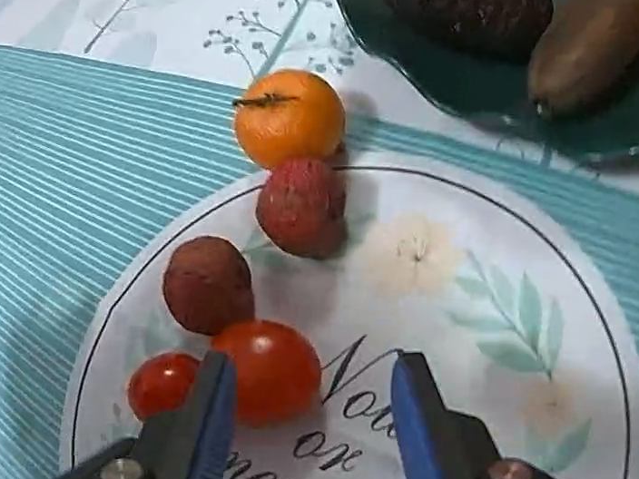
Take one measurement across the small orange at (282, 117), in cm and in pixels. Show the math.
Physical span ≈ 3.9 cm
Edges: (234, 126), (343, 107)
Apparent span = √((343 - 234)² + (126 - 107)²) = 111 px
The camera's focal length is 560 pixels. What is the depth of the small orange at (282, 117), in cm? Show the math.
Distance from the camera = focal length · physical span / apparent span = 560 · 3.9 / 111 = 19.7 cm
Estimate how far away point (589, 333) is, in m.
0.15
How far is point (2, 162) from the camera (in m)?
0.28
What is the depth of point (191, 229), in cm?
21.5
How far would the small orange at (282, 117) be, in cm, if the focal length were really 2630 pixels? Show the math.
Distance from the camera = focal length · physical span / apparent span = 2630 · 3.9 / 111 = 92.4 cm
